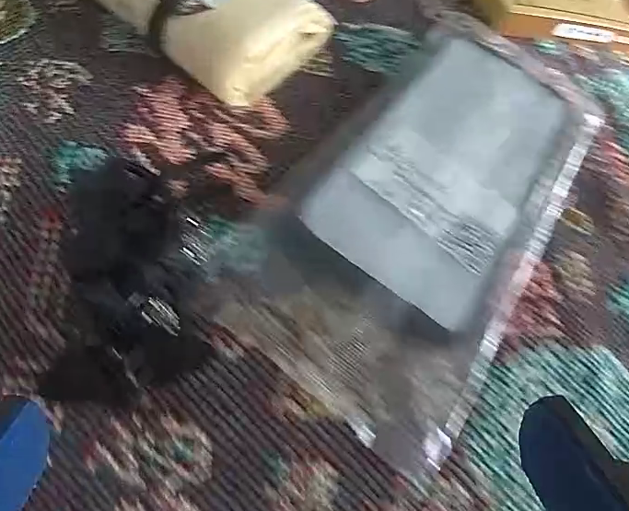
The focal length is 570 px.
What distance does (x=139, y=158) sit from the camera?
19.4 centimetres

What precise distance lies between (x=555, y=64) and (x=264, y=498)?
11.10 inches

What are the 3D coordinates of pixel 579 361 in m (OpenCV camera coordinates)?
(0.103, 0.041, 0.201)

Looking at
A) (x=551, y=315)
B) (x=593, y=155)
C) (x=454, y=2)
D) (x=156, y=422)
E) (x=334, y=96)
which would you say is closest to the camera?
(x=156, y=422)

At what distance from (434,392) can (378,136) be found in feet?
0.322

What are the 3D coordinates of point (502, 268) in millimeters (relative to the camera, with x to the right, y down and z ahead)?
(69, 5, 201)

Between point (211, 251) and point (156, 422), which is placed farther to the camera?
point (211, 251)

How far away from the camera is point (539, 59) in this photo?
297 millimetres

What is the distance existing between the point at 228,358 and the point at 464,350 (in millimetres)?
78

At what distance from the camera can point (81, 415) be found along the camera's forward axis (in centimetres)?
14.7

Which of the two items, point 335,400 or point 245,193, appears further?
point 245,193

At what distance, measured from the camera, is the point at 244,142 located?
21.1 centimetres

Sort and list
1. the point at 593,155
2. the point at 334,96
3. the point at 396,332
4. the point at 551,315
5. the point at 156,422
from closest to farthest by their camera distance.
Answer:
the point at 156,422, the point at 396,332, the point at 551,315, the point at 334,96, the point at 593,155

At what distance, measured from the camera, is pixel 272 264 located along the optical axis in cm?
18.8

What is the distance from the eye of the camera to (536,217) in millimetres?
217

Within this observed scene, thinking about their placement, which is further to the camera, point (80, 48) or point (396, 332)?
point (80, 48)

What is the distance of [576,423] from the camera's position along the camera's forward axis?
0.317 ft

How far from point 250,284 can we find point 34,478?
0.098 m

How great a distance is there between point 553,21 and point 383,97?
0.500 ft

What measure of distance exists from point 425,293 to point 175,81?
5.06 inches

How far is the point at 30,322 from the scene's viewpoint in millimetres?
155

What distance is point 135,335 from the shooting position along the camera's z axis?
0.491ft

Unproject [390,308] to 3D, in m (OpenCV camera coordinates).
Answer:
(0.025, 0.017, 0.184)
